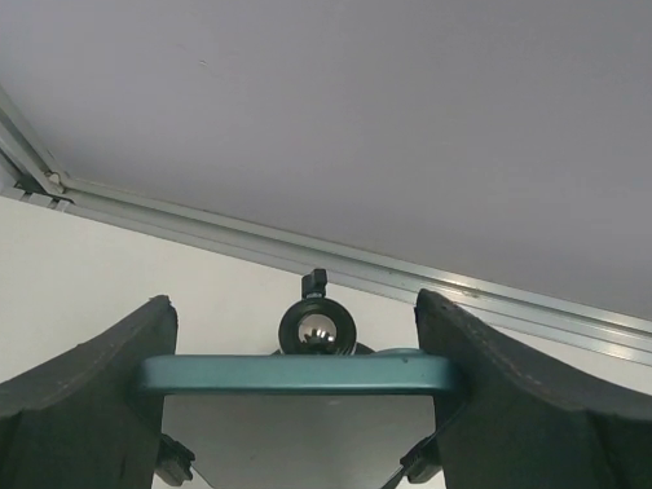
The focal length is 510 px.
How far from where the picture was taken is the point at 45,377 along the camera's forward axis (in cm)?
8.6

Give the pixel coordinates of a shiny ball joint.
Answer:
(316, 330)

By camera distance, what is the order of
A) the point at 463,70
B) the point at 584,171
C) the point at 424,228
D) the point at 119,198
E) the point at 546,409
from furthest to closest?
the point at 119,198 > the point at 424,228 > the point at 584,171 > the point at 463,70 > the point at 546,409

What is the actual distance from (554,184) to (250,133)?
0.646 ft

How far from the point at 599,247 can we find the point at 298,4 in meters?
0.25

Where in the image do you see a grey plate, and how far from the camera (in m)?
(302, 446), 0.135 m

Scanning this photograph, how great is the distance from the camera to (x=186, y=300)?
0.37 meters

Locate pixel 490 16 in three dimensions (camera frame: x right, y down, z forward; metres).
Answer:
(0.074, -0.103, 0.230)

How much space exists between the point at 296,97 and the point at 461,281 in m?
0.18

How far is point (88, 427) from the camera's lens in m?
0.09

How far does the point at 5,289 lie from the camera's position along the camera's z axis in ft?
1.25

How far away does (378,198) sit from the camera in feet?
1.20

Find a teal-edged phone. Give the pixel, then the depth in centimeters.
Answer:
(295, 374), 9.8 centimeters

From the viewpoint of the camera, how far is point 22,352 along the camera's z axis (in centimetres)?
35.3

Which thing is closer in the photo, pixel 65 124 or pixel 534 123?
pixel 534 123

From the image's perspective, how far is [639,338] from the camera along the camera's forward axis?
1.165 feet

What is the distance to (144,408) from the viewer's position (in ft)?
0.36

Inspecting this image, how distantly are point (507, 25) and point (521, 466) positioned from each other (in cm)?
20.8

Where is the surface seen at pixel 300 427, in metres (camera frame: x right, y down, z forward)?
(-0.006, 0.043, 0.118)

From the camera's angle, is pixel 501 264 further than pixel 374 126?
Yes
